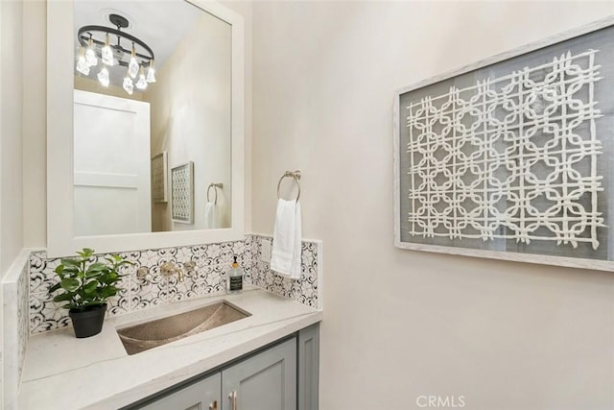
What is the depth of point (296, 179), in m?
1.373
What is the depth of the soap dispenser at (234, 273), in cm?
151.4
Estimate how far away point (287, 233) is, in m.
1.327
